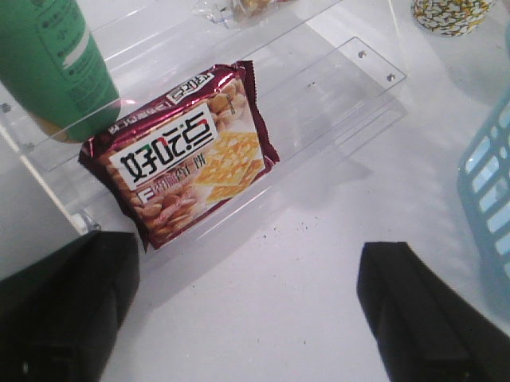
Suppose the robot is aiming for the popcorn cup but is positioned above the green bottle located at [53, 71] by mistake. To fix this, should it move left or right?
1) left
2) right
2)
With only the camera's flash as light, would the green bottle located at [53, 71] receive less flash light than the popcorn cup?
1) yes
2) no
2)
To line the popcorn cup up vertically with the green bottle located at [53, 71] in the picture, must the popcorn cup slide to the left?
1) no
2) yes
2)
